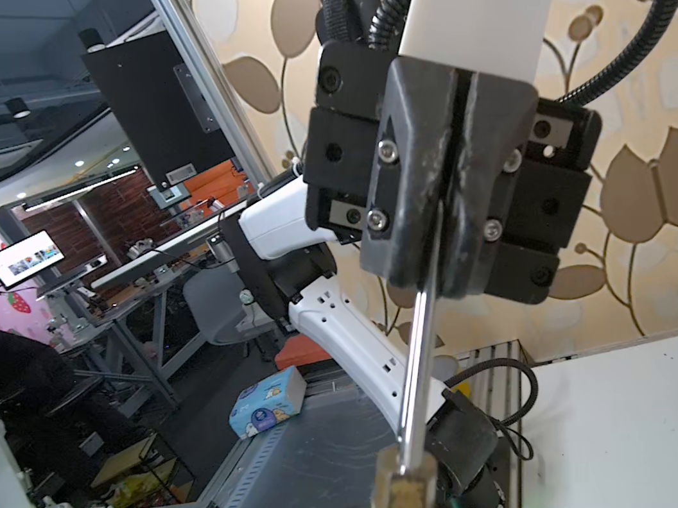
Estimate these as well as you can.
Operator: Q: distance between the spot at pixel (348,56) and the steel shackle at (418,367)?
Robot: 10.1 centimetres.
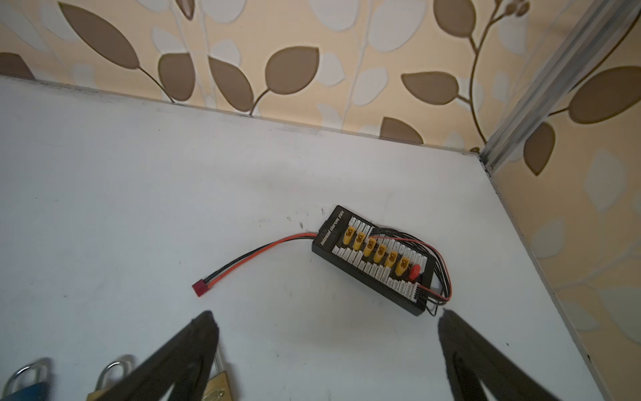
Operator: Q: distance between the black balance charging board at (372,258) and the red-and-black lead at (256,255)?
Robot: 13.7 centimetres.
